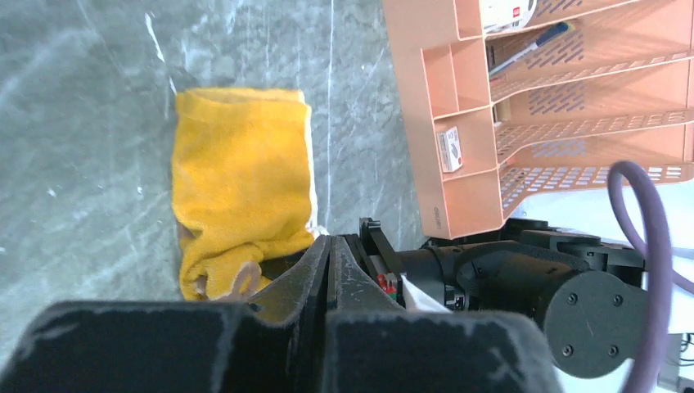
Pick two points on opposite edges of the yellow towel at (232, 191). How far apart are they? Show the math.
Real size ≈ 12.0 cm
Edge pixels: (172, 198), (314, 183)
Size in the image = √((314 - 172)² + (198 - 183)²) = 143 px
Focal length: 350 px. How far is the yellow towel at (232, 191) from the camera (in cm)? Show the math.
Distance from the camera = focal length · real size / size in the image = 350 · 12.0 / 143 = 29.4 cm
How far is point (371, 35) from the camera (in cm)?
40.1
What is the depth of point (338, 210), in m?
0.379
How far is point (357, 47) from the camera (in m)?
0.385
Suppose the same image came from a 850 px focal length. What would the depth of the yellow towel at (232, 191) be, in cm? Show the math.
Distance from the camera = focal length · real size / size in the image = 850 · 12.0 / 143 = 71.3 cm
